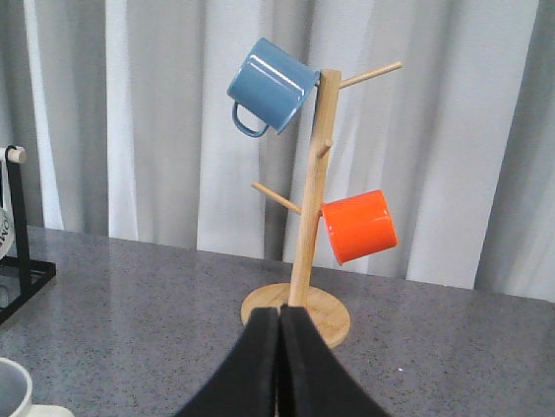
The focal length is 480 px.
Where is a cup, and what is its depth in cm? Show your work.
Location: (273, 84)
Edges: (236, 74), (295, 111)
Span in the image = √((295 − 236)² + (111 − 74)²) = 70 px
Actual span ≈ 6.6 cm
Depth = focal length × actual span ÷ span in the image = 480 × 6.6 ÷ 70 = 45.3 cm
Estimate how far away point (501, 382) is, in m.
0.52
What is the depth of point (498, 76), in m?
0.58
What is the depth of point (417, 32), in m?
0.59
